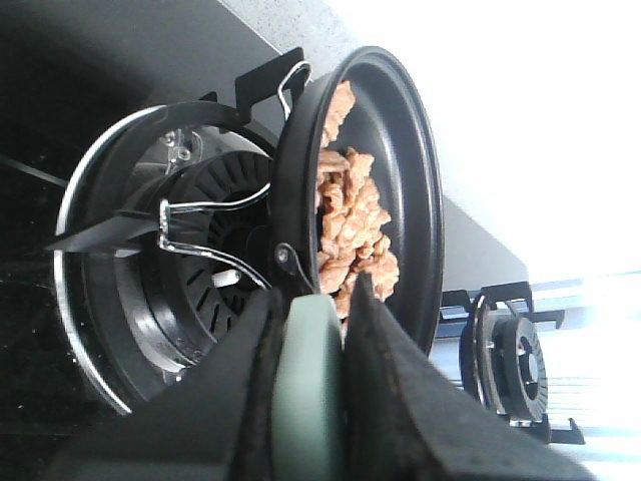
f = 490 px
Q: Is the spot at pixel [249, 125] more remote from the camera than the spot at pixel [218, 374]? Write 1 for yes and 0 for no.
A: 1
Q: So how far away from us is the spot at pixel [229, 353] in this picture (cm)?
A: 8.6
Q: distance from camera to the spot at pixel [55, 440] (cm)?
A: 18.8
